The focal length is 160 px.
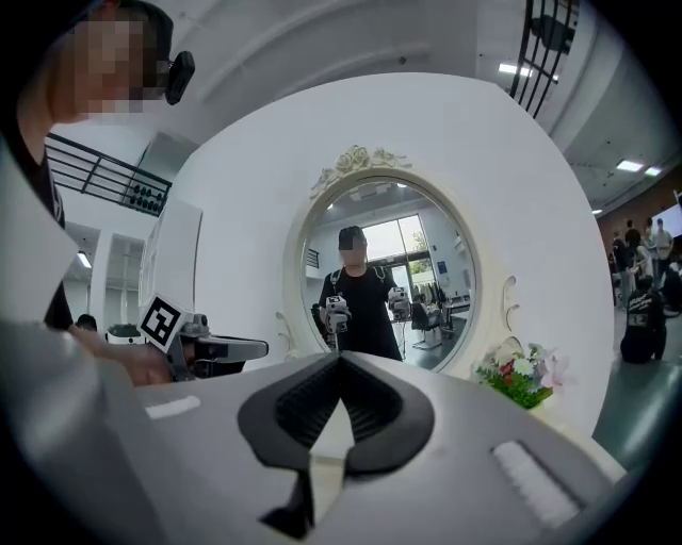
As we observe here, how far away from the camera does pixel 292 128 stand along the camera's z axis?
2.019 feet

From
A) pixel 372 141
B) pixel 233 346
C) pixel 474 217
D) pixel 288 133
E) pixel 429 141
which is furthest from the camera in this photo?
pixel 288 133

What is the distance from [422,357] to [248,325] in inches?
23.07

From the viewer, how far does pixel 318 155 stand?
1.677ft

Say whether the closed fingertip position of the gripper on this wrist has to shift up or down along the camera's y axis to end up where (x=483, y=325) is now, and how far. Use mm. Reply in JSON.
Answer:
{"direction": "down", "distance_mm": 60}

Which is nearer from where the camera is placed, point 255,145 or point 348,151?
point 348,151

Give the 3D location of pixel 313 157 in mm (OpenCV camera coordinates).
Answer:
(-102, -424, 519)

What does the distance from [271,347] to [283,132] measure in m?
0.971

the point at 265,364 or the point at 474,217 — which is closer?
the point at 474,217

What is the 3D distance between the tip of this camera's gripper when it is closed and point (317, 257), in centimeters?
38.2

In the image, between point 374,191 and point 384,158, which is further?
point 374,191

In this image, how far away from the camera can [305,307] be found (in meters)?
0.447

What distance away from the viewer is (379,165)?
1.271 ft

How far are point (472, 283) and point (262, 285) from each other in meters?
0.625

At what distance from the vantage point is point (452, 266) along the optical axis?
0.347 m

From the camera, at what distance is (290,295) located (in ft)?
1.444

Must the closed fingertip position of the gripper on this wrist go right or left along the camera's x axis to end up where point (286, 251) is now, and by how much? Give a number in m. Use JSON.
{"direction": "left", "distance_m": 0.159}

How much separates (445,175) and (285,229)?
1.663ft

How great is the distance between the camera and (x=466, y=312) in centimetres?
31.5

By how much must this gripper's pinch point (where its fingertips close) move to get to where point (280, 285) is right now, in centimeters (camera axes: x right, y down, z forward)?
(-19.0, -0.5, 39.9)

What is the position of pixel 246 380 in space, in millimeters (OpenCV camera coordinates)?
(-46, 53, 63)

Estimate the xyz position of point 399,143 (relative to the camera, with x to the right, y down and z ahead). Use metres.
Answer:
(0.173, -0.385, 0.393)

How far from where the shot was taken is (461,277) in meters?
0.331

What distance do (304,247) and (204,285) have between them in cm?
71.5

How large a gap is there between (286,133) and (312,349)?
93.4cm

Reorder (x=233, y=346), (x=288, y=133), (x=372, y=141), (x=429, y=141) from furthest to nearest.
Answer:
(x=288, y=133)
(x=372, y=141)
(x=429, y=141)
(x=233, y=346)

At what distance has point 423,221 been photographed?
0.389 meters
